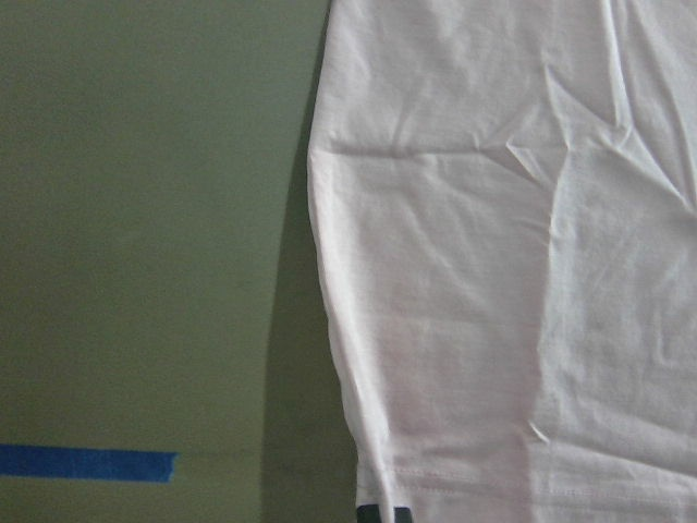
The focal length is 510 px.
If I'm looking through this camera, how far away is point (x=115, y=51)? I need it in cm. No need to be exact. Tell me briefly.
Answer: Approximately 18 cm.
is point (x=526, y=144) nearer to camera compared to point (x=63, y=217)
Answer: Nope
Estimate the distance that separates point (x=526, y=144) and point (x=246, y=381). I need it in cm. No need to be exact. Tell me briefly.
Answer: Around 15 cm, point to point.
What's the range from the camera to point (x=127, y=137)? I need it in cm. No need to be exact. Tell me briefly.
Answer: 18 cm, roughly.
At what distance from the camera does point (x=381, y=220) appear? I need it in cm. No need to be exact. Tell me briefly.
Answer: The camera is 20 cm from point (x=381, y=220).
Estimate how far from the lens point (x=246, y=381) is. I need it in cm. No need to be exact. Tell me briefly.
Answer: 18 cm, roughly.
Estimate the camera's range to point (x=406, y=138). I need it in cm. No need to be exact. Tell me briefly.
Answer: Close to 20 cm.
